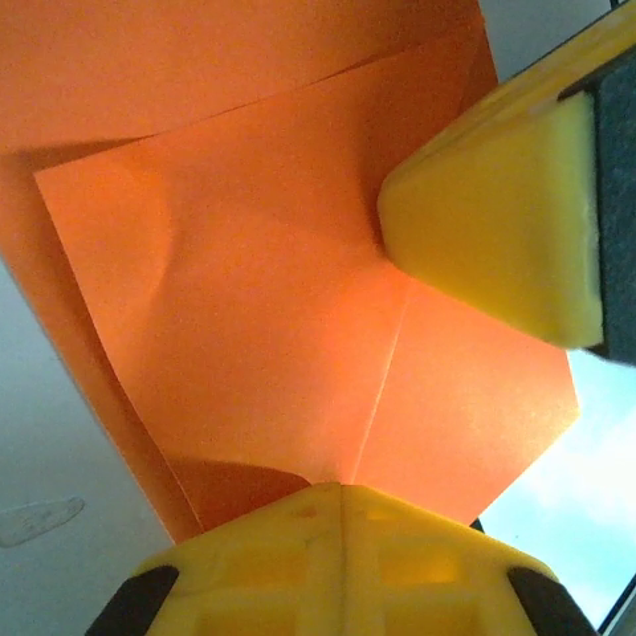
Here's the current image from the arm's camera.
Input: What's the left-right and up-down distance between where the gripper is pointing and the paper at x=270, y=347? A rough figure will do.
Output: Approximately 1 centimetre to the left and 3 centimetres up.
